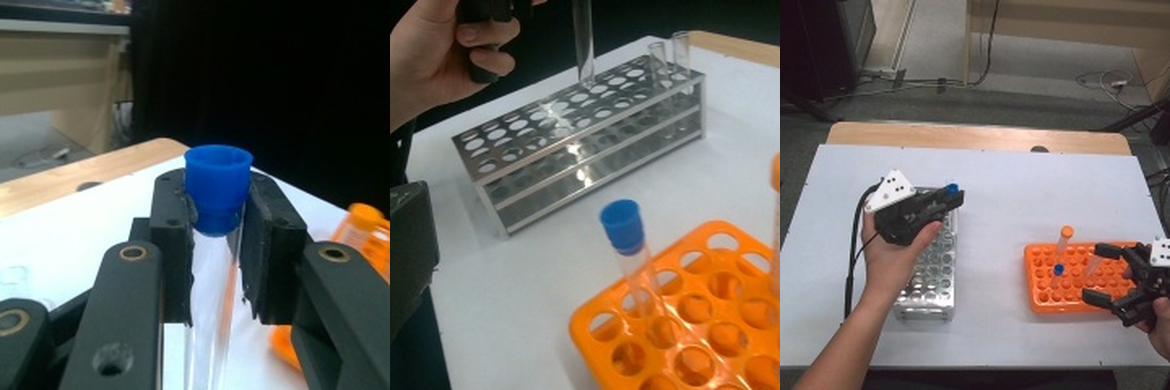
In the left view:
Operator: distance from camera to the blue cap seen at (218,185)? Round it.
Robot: In camera coordinates, the blue cap seen at (218,185) has a depth of 3 inches.
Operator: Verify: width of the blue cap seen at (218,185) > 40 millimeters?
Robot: no
